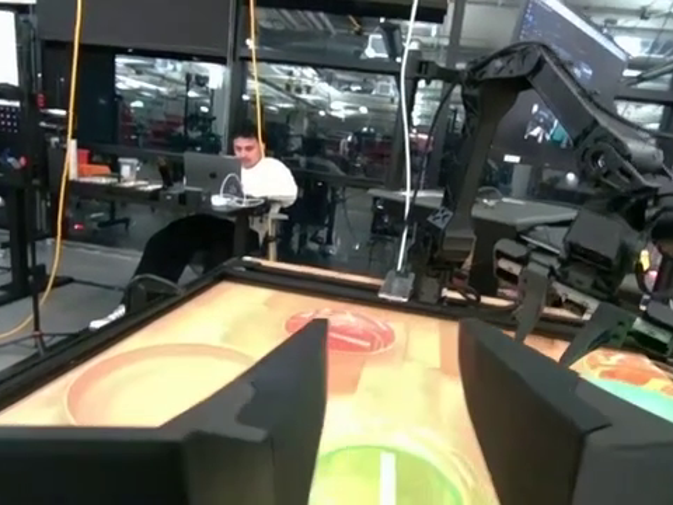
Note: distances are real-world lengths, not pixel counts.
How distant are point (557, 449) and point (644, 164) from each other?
51.0cm

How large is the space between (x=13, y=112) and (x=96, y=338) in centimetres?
217.8

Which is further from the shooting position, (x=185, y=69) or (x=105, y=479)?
(x=185, y=69)

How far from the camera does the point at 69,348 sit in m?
0.511

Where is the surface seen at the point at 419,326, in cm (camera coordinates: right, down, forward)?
(13.5, 11.9, 72.9)

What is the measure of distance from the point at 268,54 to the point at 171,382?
3.407 metres

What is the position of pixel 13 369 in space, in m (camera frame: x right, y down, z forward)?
(-0.324, 0.118, 0.459)

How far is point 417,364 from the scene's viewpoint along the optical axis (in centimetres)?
59.6

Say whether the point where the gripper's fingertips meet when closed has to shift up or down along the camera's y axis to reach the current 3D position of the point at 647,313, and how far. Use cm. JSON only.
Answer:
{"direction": "down", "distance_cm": 3.7}

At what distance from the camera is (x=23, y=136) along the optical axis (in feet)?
7.127

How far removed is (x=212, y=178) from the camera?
239.2 centimetres

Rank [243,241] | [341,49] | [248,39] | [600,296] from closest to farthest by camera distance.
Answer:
[600,296] → [243,241] → [248,39] → [341,49]

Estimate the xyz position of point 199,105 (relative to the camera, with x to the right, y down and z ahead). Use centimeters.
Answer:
(-104.5, -112.3, 351.7)

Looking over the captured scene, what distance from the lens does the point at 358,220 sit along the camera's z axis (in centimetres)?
353.7

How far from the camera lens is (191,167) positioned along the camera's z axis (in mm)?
2401

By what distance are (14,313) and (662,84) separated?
4.403m

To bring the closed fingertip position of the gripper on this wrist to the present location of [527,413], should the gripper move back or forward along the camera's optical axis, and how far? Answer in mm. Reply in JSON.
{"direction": "back", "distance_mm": 38}

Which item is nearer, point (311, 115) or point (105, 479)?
point (105, 479)

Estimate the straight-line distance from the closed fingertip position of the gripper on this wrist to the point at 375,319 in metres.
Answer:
0.637

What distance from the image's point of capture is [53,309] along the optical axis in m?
2.621

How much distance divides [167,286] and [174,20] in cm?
270.1

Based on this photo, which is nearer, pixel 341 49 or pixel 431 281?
pixel 431 281

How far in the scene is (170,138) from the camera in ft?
11.663

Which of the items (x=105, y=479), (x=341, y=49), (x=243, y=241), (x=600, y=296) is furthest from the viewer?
(x=341, y=49)

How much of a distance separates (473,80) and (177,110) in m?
3.308

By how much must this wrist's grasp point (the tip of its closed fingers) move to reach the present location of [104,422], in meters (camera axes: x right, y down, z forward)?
(-0.220, 0.132, 0.297)

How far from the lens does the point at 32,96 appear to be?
2.196 m
